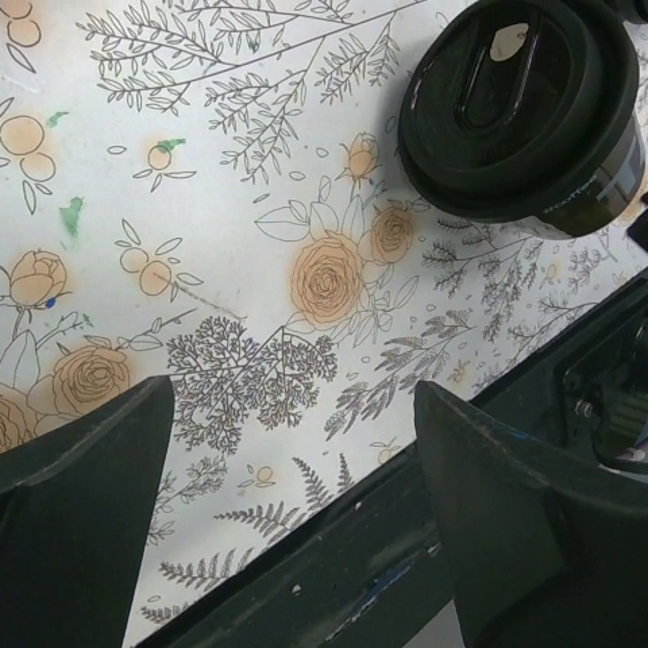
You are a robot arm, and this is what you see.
Q1. If this photo were printed as a transparency, would the black coffee cup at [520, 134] appear on the left or right when viewed face-down?
A1. left

Q2. If someone looks at this photo as it is, which side, left or right, should they search for the black coffee cup?
A2. right

